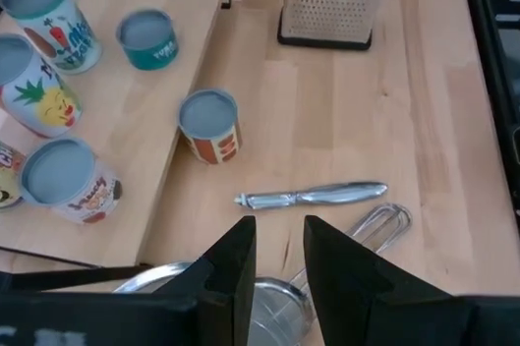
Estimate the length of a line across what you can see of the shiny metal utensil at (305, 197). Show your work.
Physical size ~ 15.8 cm
Opposite edges: (240, 204), (386, 189)
Size in pixels = sqrt((386 - 240)**2 + (204 - 189)**2) = 147 px
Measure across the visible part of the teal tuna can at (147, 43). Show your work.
Physical size ~ 7.0 cm
Opposite edges: (139, 11), (155, 69)
Size in pixels = sqrt((155 - 139)**2 + (69 - 11)**2) = 60 px
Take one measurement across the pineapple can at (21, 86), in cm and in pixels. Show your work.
Physical size ~ 5.7 cm
Opposite edges: (5, 109), (42, 58)
Size in pixels = sqrt((42 - 5)**2 + (109 - 58)**2) = 63 px
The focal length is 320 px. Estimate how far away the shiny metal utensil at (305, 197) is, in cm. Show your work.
Distance from the camera = focal length * physical size / size in pixels = 320 * 15.8 / 147 = 34.4 cm
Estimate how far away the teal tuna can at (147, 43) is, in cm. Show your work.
Distance from the camera = focal length * physical size / size in pixels = 320 * 7.0 / 60 = 37.3 cm
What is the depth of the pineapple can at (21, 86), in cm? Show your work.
Distance from the camera = focal length * physical size / size in pixels = 320 * 5.7 / 63 = 29.0 cm
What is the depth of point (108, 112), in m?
0.354
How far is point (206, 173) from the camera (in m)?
0.367
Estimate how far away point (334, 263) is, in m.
0.076
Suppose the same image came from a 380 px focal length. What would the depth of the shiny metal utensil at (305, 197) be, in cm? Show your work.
Distance from the camera = focal length * physical size / size in pixels = 380 * 15.8 / 147 = 40.8 cm
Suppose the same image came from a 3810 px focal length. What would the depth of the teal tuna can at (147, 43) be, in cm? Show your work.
Distance from the camera = focal length * physical size / size in pixels = 3810 * 7.0 / 60 = 444.5 cm
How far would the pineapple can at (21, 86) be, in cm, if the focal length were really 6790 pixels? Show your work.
Distance from the camera = focal length * physical size / size in pixels = 6790 * 5.7 / 63 = 614.3 cm
